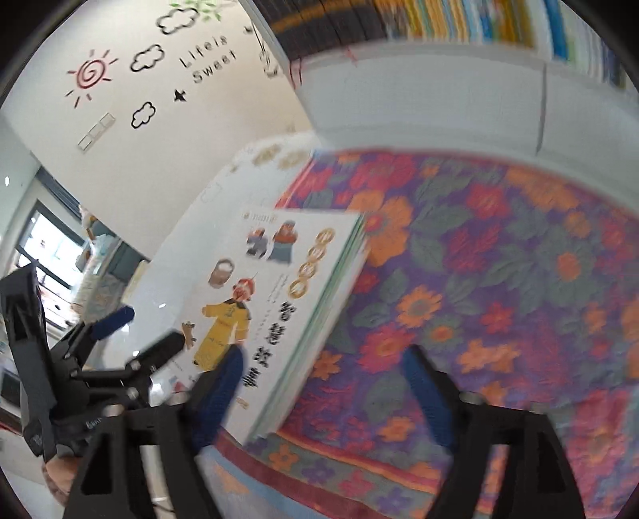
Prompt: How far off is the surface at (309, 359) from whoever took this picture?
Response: Looks like 0.215 meters.

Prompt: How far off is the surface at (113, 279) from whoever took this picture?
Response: Looks like 1.125 meters.

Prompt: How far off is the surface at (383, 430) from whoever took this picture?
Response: Looks like 0.179 meters.

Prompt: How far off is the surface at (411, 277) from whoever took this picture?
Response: Looks like 0.239 meters.

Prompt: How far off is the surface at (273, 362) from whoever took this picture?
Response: Looks like 0.181 meters.

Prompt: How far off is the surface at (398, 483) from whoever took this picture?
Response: Looks like 0.148 meters.

